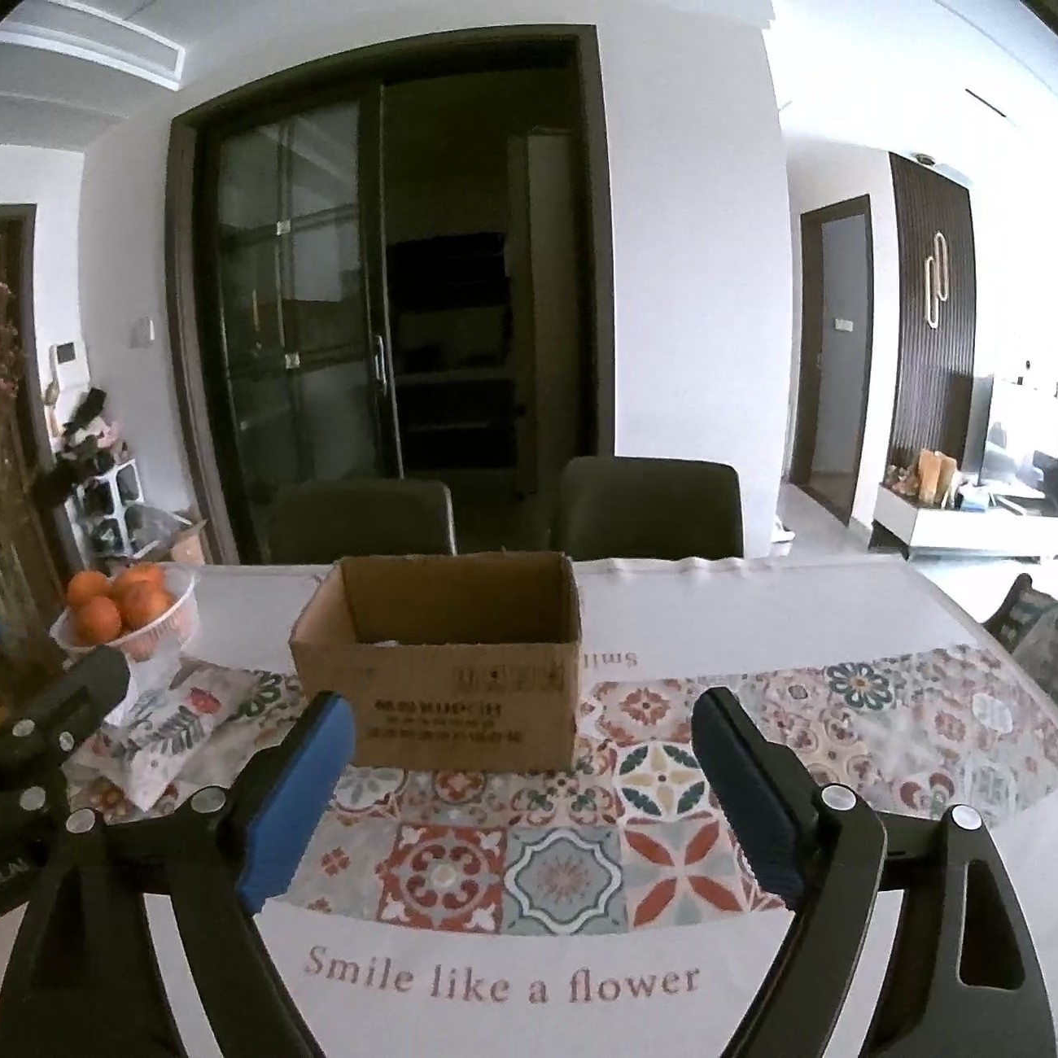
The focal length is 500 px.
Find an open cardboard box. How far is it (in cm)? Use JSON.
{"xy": [448, 684], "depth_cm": 37.1}
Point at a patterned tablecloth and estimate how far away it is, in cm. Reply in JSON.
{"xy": [562, 863], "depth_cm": 33.6}
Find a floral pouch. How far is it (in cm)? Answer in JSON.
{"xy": [180, 725], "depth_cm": 40.3}
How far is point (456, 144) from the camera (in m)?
1.273
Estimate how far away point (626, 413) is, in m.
1.472
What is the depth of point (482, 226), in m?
1.422
